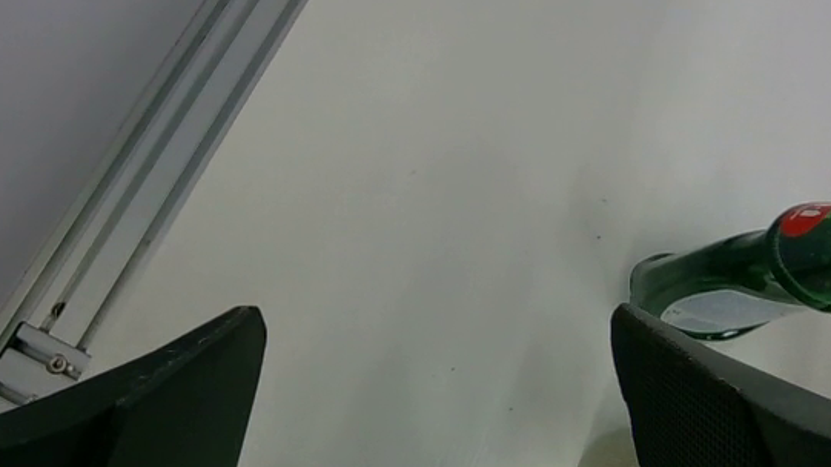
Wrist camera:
[request] Figure out whether the green bottle located at 825,257 lies left or right of the hand.
[reply] right
[request] Compute the distance along the gripper's forward axis from the finger tips to the green bottle located at 825,257. Answer in cm. A rough figure will do. Leave out the unit.
[reply] 8
